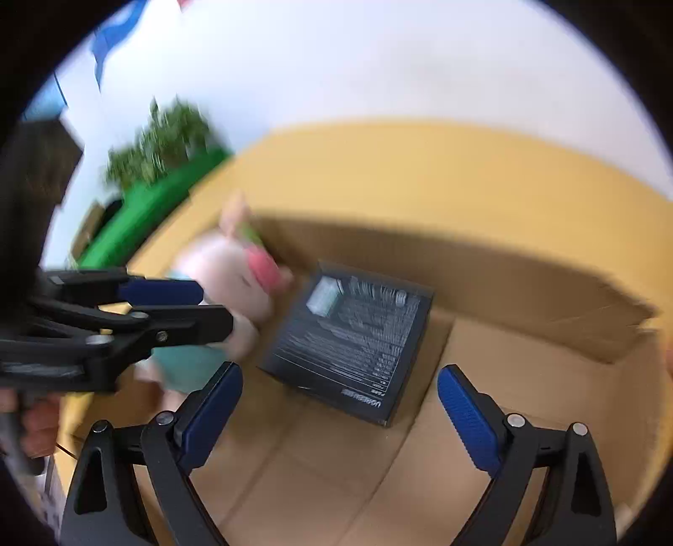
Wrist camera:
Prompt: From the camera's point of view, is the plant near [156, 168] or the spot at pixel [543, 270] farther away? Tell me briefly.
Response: The plant near [156, 168], it's more distant.

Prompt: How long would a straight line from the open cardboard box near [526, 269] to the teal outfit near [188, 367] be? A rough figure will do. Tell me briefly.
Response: 22 cm or so.

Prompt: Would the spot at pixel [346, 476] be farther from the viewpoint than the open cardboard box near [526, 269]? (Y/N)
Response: Y.

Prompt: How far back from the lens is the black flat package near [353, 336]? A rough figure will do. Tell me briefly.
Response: Roughly 15 cm from the viewpoint.

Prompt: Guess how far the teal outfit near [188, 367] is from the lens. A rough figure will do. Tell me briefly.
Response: Its depth is about 15 cm.

